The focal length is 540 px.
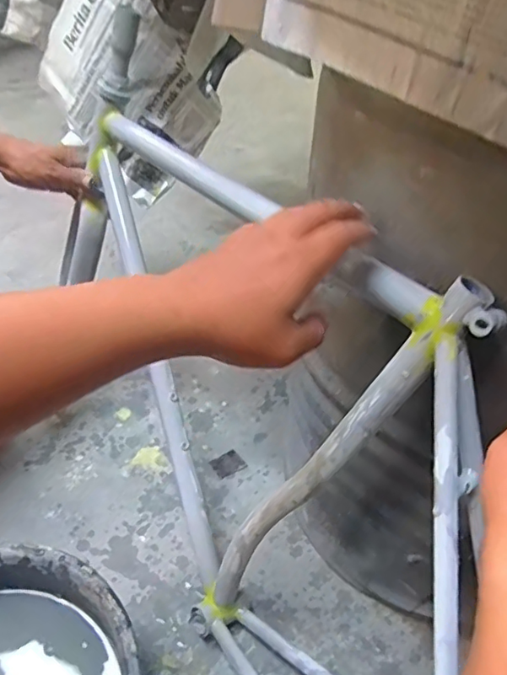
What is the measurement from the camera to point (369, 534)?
0.618 m

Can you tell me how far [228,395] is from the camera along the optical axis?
96.9 cm

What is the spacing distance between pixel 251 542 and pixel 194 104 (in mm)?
686

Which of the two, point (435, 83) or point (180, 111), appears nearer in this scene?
point (435, 83)

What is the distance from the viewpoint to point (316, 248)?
13.86 inches

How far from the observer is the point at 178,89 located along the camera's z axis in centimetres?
88.0

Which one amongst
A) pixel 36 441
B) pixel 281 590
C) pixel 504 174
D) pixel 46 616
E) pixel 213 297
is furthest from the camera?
pixel 36 441

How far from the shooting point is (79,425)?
0.909m

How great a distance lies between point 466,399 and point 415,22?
0.235m

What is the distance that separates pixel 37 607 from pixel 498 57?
2.216ft

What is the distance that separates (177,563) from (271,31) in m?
0.622

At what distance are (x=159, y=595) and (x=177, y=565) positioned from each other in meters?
0.048

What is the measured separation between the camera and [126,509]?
31.08 inches

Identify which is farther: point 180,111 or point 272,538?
point 180,111

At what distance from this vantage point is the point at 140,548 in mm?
739

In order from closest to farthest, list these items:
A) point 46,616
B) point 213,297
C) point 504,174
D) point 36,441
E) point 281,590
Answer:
point 213,297
point 504,174
point 46,616
point 281,590
point 36,441

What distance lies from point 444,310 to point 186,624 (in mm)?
527

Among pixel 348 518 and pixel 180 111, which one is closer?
pixel 348 518

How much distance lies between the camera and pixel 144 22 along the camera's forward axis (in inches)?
31.81

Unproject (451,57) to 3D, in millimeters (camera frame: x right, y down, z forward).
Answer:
(111, -155, 336)

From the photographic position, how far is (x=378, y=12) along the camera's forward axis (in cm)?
36.1

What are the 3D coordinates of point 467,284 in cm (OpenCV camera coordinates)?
(14.4, -3.3, 37.8)

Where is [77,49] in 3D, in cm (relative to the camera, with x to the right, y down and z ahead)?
(-25.9, -41.3, 85.7)
